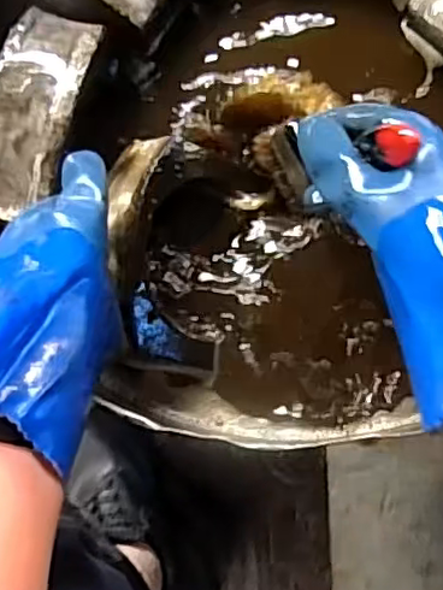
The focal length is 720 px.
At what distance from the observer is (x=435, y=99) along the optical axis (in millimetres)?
557

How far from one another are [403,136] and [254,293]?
0.196 meters

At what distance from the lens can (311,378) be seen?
54.0cm

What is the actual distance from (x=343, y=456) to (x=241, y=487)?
12.4cm

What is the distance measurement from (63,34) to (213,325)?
239mm

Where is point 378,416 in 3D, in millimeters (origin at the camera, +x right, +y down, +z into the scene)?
(118, 91, 529)

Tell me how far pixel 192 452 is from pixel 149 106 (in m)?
0.413

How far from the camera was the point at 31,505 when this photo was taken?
14.69 inches

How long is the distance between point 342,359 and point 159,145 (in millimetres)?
210

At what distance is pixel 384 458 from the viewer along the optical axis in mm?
822

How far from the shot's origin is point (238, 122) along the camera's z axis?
575mm

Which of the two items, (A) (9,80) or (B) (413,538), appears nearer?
(A) (9,80)

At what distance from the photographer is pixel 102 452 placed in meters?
0.819

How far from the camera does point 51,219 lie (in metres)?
0.442

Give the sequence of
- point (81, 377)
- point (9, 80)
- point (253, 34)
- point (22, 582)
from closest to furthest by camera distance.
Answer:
point (22, 582) < point (81, 377) < point (9, 80) < point (253, 34)

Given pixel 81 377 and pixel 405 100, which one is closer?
pixel 81 377

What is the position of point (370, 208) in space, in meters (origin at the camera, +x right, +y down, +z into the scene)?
(0.088, -0.051, 0.415)

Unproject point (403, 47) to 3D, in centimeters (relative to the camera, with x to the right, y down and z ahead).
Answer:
(14.8, -20.1, 56.3)

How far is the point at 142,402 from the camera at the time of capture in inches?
21.58

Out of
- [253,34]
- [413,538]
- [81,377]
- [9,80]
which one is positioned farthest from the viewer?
[413,538]

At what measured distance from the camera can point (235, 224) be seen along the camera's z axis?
1.861ft

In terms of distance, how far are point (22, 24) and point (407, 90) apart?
0.960 ft

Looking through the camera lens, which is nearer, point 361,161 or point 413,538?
point 361,161
